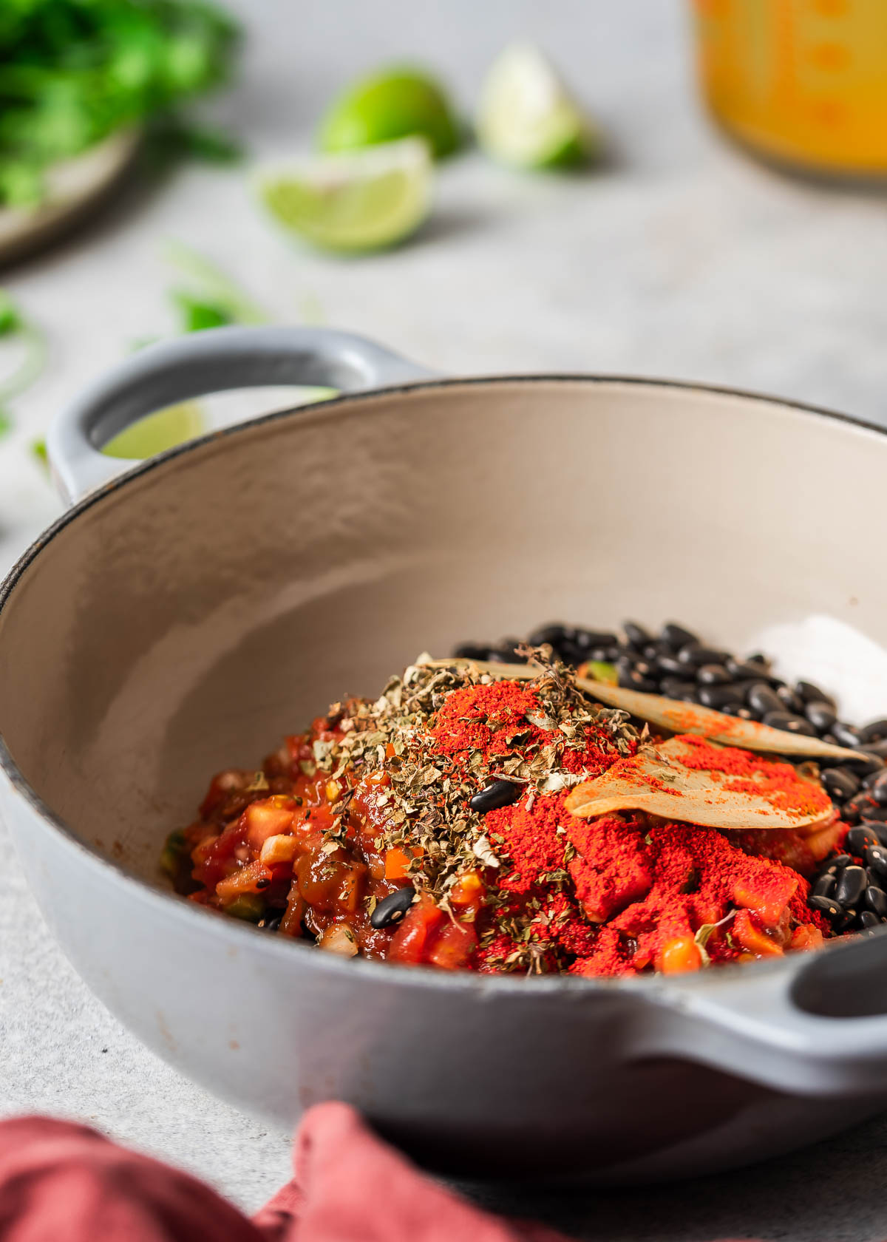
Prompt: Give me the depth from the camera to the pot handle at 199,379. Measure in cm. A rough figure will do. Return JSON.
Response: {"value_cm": 47}

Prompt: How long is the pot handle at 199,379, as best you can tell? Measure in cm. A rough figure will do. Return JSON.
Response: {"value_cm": 9}

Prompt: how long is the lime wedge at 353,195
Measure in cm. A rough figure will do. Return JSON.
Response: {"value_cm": 6}

